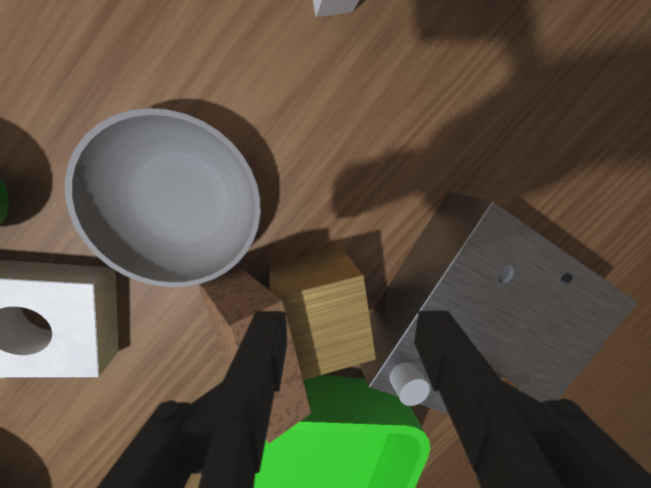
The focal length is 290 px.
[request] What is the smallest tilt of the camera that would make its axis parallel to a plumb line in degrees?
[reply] 20
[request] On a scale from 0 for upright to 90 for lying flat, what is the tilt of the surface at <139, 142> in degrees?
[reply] 49
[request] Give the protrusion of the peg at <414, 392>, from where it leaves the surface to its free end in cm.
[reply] 1.6
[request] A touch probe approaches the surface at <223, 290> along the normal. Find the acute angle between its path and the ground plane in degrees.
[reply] 0
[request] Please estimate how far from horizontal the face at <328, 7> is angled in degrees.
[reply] 90
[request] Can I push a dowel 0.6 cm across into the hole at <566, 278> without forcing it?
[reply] Yes.
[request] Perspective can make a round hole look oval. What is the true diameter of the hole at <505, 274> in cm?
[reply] 1.2
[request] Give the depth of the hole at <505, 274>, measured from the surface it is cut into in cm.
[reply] 0.3
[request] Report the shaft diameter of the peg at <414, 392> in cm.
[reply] 2.1
